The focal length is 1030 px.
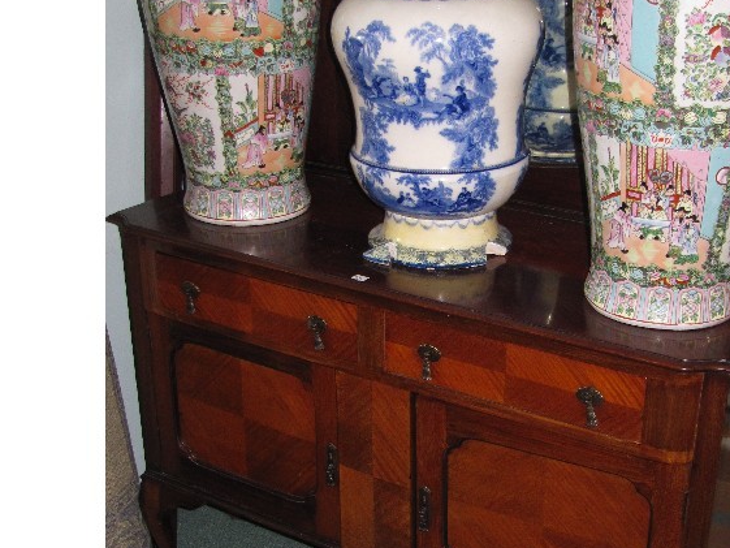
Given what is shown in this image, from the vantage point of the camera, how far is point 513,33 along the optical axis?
5.19 feet

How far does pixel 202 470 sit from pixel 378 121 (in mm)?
859

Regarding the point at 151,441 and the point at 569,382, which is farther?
the point at 151,441

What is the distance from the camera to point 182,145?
197cm

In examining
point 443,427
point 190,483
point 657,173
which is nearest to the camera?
point 657,173

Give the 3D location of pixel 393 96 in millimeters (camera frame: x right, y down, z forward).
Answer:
(45, -272, 1626)

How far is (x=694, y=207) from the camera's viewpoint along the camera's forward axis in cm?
141

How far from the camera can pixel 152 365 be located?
209 cm

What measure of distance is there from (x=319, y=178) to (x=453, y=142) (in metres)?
0.60

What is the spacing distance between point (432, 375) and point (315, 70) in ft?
2.27

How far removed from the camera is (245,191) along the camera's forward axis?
6.37 feet

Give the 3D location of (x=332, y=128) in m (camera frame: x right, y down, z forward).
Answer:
(-0.06, -0.30, 2.16)

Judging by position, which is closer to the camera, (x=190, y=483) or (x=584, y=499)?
(x=584, y=499)

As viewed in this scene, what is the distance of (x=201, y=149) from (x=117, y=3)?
0.49 metres

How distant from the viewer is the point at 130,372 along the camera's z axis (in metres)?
2.57

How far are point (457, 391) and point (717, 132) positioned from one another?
1.89ft

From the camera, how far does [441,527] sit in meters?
1.78

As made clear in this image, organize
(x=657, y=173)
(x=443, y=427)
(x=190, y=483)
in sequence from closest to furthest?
1. (x=657, y=173)
2. (x=443, y=427)
3. (x=190, y=483)

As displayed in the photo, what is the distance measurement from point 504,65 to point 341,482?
795 millimetres

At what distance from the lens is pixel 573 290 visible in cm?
162

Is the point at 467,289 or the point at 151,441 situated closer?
the point at 467,289

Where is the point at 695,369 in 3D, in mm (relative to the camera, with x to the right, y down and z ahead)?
(456, 130, 1388)

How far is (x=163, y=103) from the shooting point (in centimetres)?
225
